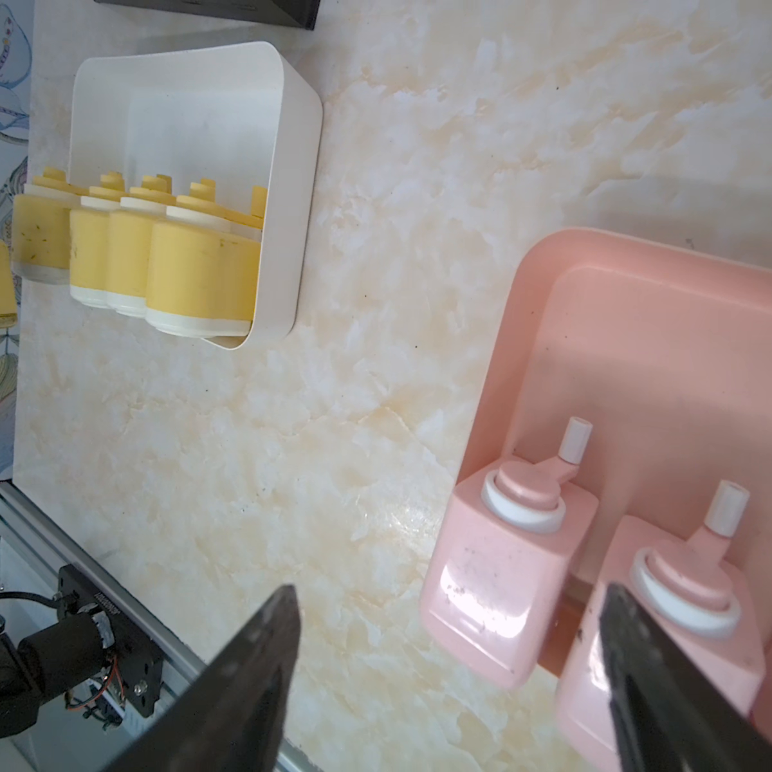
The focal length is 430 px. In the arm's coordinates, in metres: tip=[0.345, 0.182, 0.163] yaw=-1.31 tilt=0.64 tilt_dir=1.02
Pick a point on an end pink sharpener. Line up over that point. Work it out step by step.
End pink sharpener: at (516, 523)
Going straight down, the gripper lands at: (549, 506)
Gap right in the picture ≈ -0.011 m
Gap up in the picture ≈ -0.005 m
Picture right, in the arm's axes = (cos(yaw), sin(yaw)) = (cos(-1.31), sin(-1.31)) = (0.258, -0.966)
Picture up, in the arm's axes = (-sin(yaw), cos(yaw)) = (0.966, 0.258)
Move = gap right × picture right + gap up × picture up = -0.011 × (0.258, -0.966) + (-0.005) × (0.966, 0.258) = (-0.008, 0.009) m
Target = tip + move = (0.345, 0.182) + (-0.008, 0.009) = (0.337, 0.191) m
Length of the move = √((-0.008)² + 0.009²) = 0.012 m
Lined up before moving (within 0.02 m)? 0.012 < 0.02, so yes
